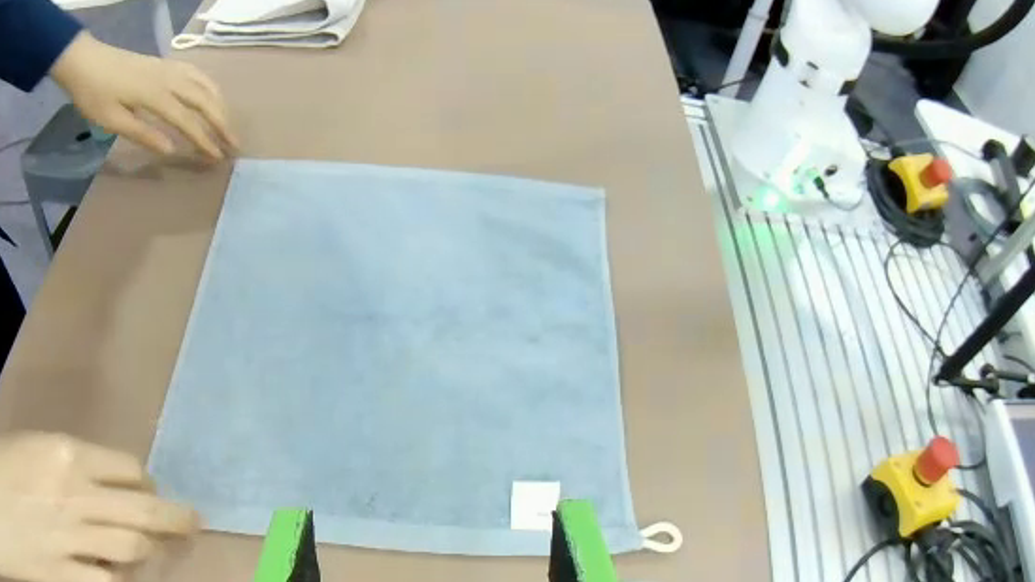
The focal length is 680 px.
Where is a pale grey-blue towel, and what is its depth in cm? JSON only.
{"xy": [400, 347], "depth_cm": 50.9}
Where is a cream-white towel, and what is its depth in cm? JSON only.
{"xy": [276, 4], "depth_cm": 73.3}
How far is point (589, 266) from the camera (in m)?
0.56
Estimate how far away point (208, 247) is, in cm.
55.7
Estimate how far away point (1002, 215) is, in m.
0.79
